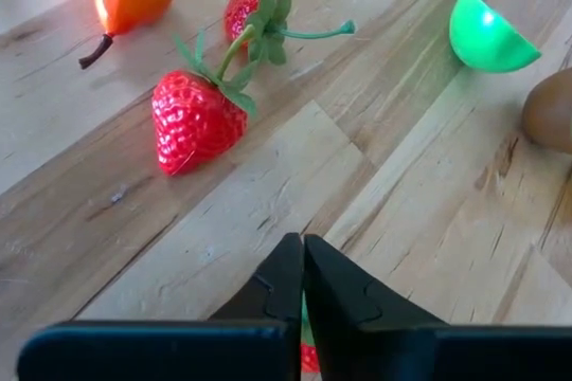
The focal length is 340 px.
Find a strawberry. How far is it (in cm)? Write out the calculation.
Pixel: (199, 121)
Edge pixels: (154, 91), (217, 155)
Span in the image = √((217 - 154)² + (155 - 91)²) = 90 px
Actual span ≈ 2.9 cm
Depth = focal length × actual span / span in the image = 340 × 2.9 / 90 = 11.0 cm
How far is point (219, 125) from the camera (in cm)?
10.9
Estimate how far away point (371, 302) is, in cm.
6.4
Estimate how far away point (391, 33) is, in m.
0.177
